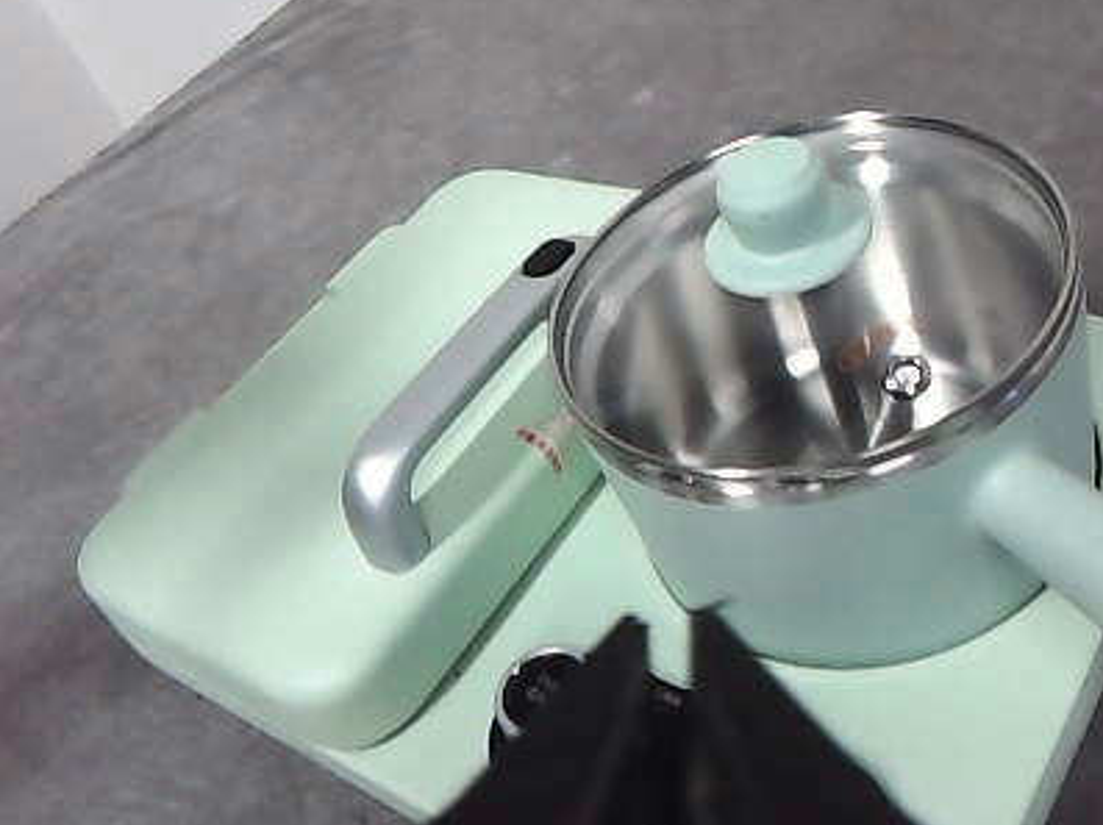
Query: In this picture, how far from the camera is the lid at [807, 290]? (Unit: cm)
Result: 35.3
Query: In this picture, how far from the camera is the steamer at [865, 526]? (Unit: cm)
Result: 32.7
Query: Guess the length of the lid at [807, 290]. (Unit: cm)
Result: 15.0
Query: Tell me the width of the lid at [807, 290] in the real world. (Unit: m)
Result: 0.098
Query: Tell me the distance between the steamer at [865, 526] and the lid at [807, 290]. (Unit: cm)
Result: 7.0
